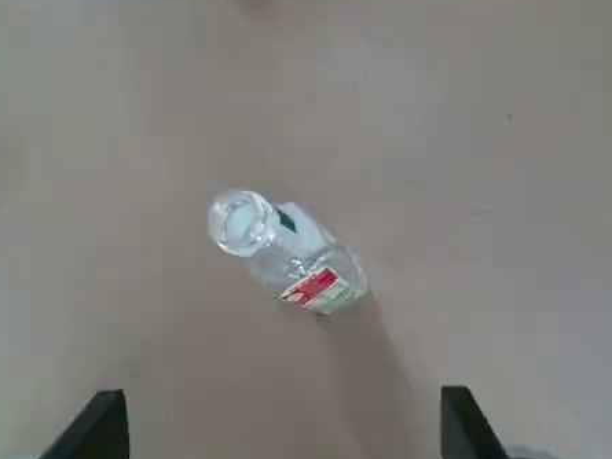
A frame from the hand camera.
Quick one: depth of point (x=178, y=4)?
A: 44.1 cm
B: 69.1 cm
B
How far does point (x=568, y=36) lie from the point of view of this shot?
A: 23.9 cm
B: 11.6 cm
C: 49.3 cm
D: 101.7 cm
C
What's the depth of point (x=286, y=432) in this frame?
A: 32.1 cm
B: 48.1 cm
B
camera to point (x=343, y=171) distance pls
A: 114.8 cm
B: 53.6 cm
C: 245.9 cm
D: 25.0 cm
B
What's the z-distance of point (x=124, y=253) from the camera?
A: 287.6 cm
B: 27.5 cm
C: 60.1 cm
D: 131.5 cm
C
